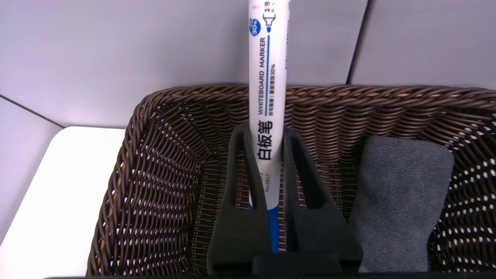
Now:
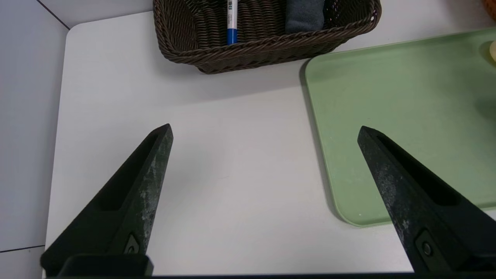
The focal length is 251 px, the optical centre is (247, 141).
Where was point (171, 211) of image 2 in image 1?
out of view
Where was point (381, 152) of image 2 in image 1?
on the gripper
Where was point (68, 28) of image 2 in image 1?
[62, 127]
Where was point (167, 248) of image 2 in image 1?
out of view
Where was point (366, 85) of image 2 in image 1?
out of view
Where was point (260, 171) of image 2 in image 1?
out of view
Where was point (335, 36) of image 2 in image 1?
out of view
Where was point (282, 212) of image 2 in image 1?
out of view
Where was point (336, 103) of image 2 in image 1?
out of view
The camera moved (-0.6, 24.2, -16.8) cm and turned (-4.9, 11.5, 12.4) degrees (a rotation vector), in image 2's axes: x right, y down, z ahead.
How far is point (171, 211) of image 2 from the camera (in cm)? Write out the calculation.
Same point in image 1: out of view, so can't triangulate
Estimated depth ≈ 36.5 cm
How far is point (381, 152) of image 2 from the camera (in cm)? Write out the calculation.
Same point in image 1: it moves with the camera, so can't triangulate
Estimated depth ≈ 10.4 cm
